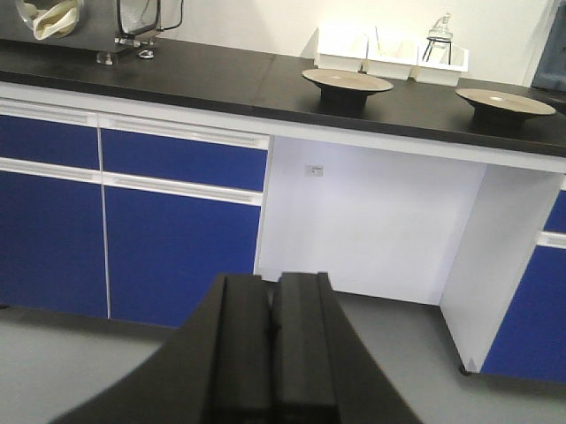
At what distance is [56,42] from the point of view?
1.07m

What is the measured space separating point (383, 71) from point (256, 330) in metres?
1.42

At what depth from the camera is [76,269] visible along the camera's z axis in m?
1.15

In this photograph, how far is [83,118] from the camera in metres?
0.99

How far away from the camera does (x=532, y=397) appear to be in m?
1.26

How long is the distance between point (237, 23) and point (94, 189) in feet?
2.77

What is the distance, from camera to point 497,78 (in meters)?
1.58

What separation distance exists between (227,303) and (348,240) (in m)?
1.42

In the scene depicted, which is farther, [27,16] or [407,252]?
[407,252]

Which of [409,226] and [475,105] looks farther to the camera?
[409,226]

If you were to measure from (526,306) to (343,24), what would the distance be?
1.06 meters

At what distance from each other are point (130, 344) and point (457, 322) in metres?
1.01

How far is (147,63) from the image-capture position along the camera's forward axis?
118.0 cm

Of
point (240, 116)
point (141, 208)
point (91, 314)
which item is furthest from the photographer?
point (91, 314)

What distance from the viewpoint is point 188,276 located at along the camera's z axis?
1152 millimetres

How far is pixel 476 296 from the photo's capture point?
130.3 centimetres

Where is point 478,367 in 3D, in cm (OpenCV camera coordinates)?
(58.1, 49.7, 124.9)

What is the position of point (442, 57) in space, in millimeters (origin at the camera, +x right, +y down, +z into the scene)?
(555, -443, 1441)

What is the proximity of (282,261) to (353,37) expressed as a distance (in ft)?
2.74

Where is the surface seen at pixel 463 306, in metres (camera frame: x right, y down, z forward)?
(0.597, 0.355, 1.378)

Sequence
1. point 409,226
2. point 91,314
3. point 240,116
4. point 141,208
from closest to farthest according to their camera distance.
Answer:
1. point 240,116
2. point 141,208
3. point 91,314
4. point 409,226

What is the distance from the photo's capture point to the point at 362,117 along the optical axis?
0.95m

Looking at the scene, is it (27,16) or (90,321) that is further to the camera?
(90,321)
